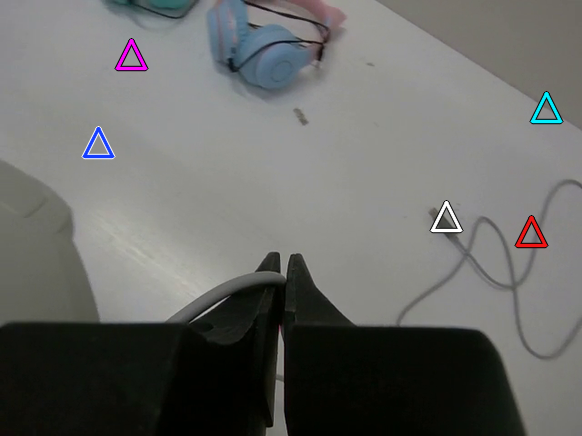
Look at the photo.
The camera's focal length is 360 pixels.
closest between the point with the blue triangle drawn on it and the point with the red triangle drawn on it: The point with the blue triangle drawn on it.
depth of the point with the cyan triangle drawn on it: 617mm.
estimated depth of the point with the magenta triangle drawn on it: 503mm.
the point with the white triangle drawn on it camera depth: 497mm.
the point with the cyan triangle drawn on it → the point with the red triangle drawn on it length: 254mm.
